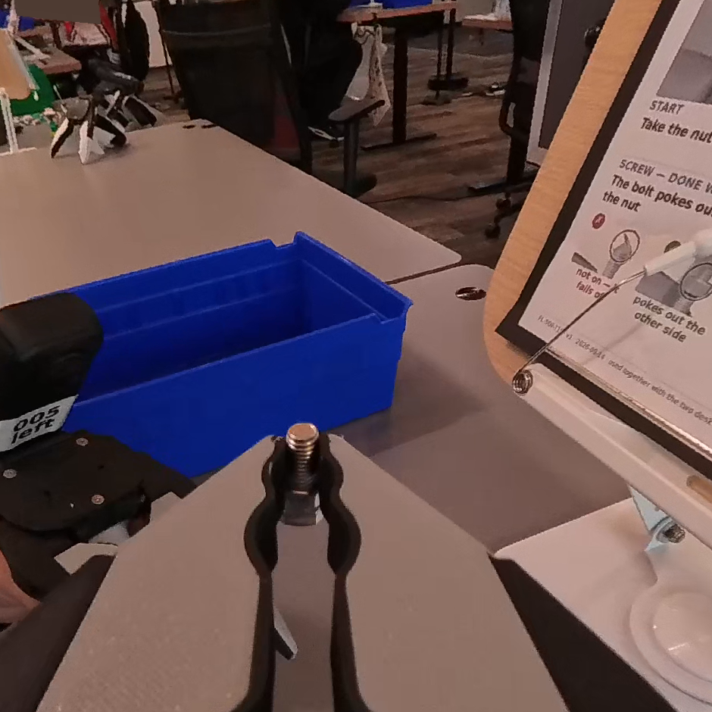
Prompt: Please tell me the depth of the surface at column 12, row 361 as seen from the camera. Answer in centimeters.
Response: roughly 23.0 centimeters

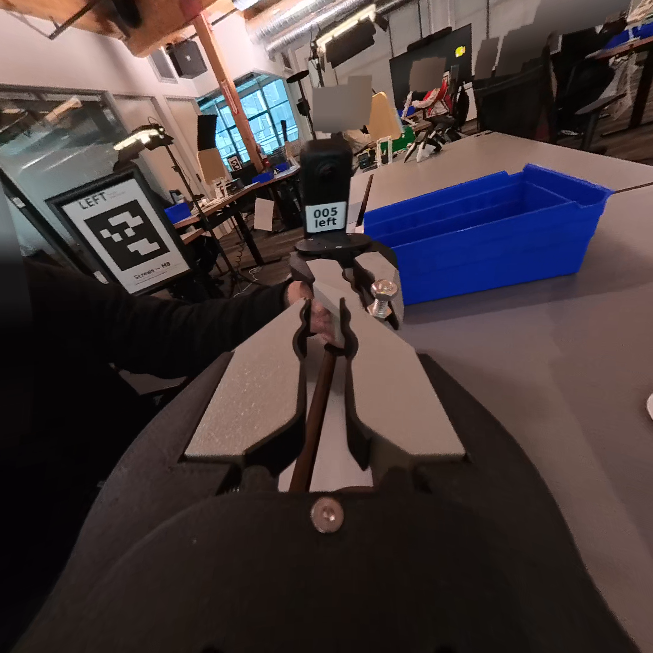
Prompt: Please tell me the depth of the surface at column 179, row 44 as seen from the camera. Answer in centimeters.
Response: roughly 443.2 centimeters

